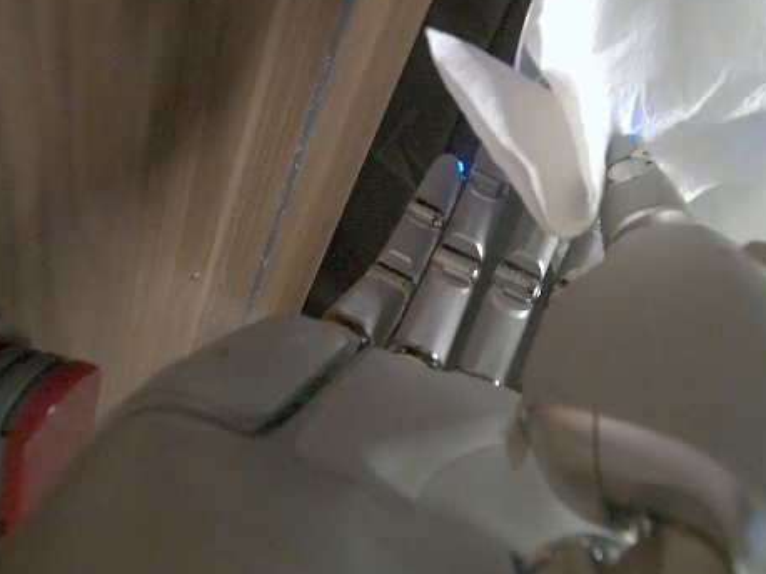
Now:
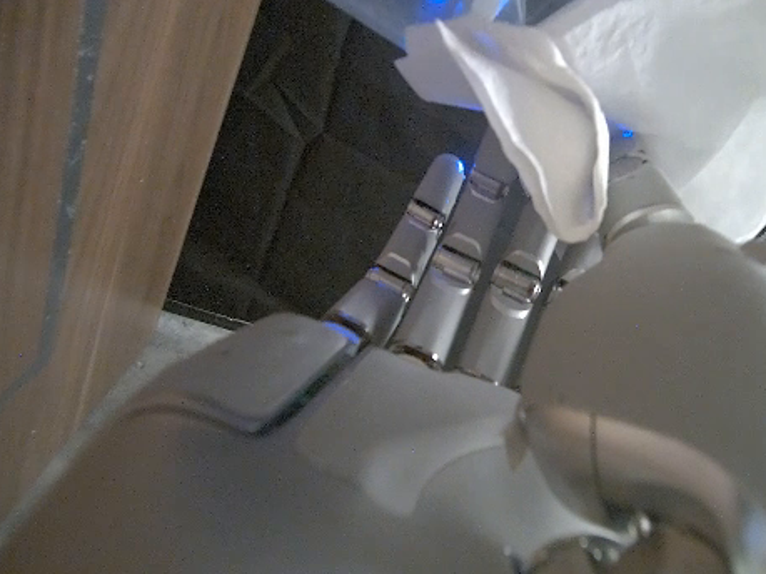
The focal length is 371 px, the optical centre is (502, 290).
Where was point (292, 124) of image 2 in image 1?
[411, 176]
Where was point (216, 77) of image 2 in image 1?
[360, 143]
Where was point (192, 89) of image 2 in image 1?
[345, 156]
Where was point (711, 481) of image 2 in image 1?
on the gripper
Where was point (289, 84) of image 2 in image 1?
[412, 143]
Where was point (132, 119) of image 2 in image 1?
[309, 187]
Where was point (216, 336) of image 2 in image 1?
hidden
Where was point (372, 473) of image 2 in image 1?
moved
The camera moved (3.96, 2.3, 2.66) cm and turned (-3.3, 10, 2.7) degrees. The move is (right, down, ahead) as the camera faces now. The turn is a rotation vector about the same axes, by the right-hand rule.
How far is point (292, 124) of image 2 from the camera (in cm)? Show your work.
Match in image 1: (411, 176)
Lens distortion: small, but non-square pixels can throw off triangulation
Depth by eye ≈ 50.3 cm
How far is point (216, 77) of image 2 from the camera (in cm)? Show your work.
Match in image 1: (360, 143)
Lens distortion: small, but non-square pixels can throw off triangulation
Depth by eye ≈ 40.2 cm
